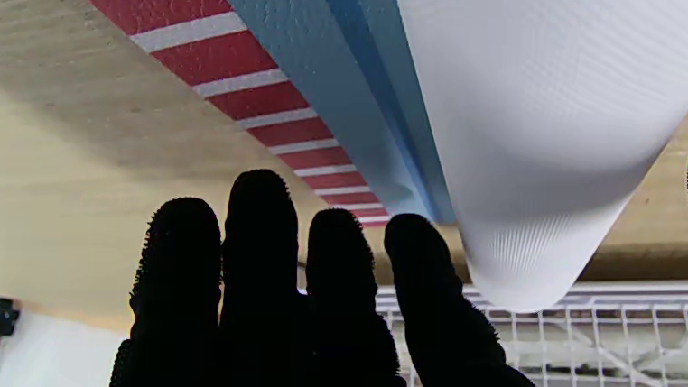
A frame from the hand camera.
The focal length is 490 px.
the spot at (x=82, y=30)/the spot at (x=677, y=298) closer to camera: spot at (x=82, y=30)
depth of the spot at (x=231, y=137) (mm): 153
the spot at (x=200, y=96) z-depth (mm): 133
